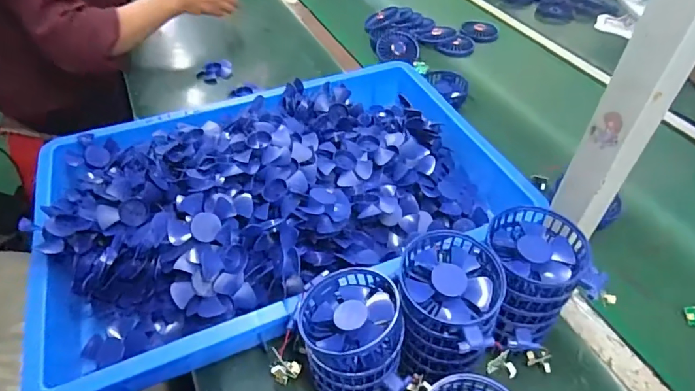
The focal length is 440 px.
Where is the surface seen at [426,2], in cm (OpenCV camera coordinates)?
(19.1, -46.9, 106.2)

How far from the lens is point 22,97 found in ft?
3.42

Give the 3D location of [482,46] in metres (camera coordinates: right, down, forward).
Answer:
(0.291, -0.323, 0.949)

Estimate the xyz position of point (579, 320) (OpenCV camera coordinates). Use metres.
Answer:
(0.266, 0.144, 0.518)

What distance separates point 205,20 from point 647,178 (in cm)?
93.9

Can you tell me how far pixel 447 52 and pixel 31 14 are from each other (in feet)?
2.46

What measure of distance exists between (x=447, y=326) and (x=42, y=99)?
1.15 meters

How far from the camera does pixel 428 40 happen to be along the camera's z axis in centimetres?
91.3

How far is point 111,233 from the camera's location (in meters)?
0.48

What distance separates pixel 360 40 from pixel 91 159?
1.981ft

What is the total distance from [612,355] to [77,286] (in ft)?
1.92

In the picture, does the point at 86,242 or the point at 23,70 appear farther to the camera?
the point at 23,70

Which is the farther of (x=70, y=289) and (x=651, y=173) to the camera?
(x=651, y=173)

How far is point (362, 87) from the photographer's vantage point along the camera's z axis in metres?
0.72

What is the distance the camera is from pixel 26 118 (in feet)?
3.55

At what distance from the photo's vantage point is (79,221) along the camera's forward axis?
47.7cm

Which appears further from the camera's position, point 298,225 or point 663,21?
point 298,225

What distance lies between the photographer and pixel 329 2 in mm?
1046

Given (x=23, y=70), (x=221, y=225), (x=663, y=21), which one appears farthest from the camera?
(x=23, y=70)

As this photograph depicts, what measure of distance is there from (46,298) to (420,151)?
456mm

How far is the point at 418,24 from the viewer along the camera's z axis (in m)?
0.94

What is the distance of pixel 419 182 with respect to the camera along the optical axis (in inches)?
22.41

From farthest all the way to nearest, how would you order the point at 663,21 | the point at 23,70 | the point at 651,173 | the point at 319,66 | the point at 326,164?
1. the point at 23,70
2. the point at 319,66
3. the point at 651,173
4. the point at 326,164
5. the point at 663,21
